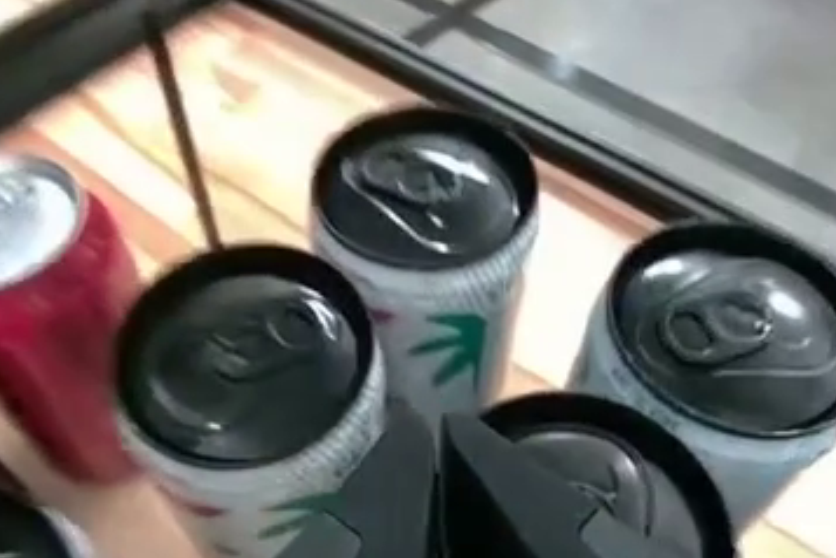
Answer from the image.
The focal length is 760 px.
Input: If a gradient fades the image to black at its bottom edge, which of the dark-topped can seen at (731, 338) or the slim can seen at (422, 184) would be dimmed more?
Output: the dark-topped can
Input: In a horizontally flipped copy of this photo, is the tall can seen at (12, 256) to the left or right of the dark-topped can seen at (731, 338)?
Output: right
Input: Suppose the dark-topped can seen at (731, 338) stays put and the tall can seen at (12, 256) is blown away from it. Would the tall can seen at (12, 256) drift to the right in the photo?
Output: no
